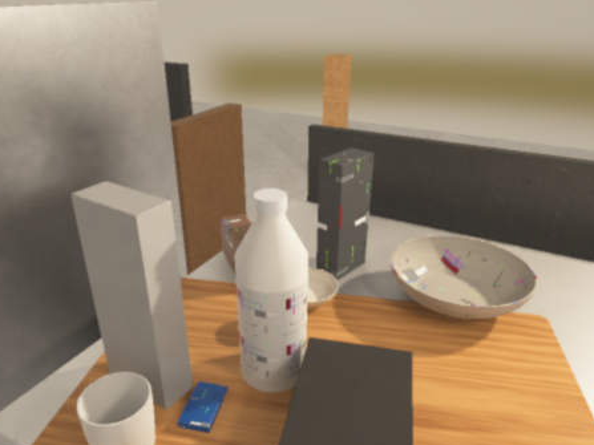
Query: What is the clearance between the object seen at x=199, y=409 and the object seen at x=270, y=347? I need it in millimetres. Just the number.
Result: 22
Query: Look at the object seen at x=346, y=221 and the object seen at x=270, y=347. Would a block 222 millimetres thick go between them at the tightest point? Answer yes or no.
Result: No.
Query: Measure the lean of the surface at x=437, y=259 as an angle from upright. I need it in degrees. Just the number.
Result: 50
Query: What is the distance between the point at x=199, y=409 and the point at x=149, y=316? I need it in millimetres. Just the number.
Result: 110
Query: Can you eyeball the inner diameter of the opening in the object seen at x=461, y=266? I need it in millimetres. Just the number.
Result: 171
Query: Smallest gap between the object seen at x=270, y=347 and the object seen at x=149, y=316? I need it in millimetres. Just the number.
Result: 52
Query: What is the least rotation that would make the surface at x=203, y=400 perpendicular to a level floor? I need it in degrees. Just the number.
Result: 90
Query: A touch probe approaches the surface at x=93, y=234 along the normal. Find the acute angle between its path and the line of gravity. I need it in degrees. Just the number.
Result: 90
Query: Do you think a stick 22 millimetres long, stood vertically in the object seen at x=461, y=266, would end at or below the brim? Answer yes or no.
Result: Yes.
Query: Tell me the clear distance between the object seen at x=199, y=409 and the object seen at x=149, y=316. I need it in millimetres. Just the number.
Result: 6
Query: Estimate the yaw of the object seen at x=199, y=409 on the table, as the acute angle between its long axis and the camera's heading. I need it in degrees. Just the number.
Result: 11
